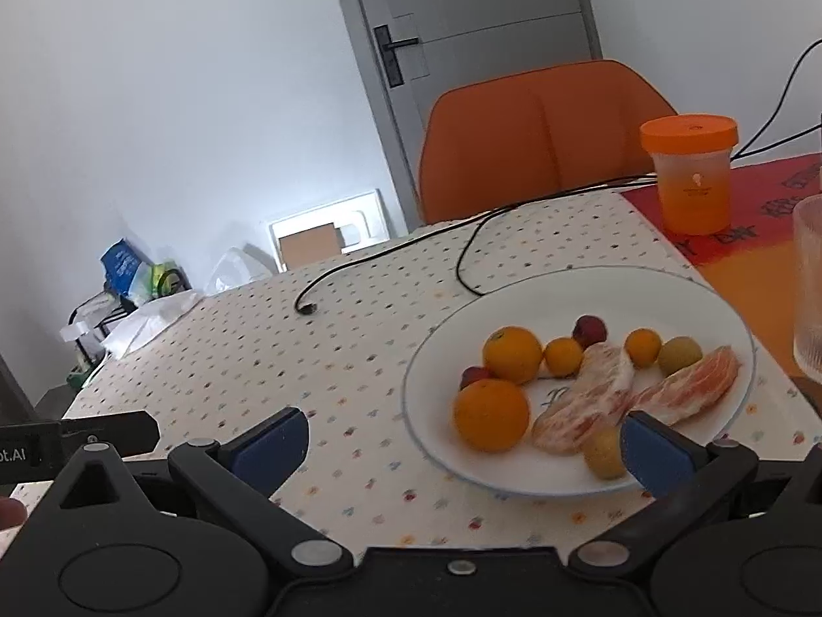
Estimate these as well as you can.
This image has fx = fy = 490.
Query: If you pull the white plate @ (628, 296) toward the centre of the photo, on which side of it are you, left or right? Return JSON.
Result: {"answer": "left"}
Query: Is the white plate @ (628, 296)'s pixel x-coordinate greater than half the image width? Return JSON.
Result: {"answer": "yes"}
